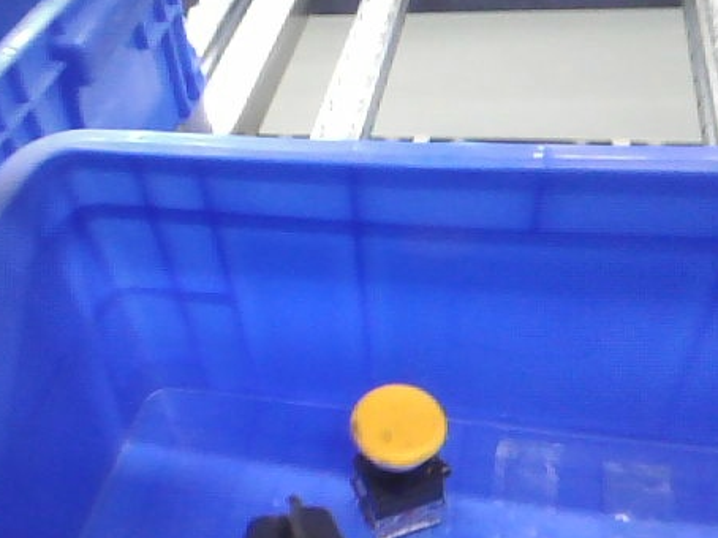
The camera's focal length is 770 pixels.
Q1. Determine whether the yellow button is narrower than 2 centimetres.
[1] Yes [2] No
A1. [2]

Q2. Which one is closer up, the yellow button or the crate at pixel (132, 353)?
[1] the crate [2] the yellow button
A2. [2]

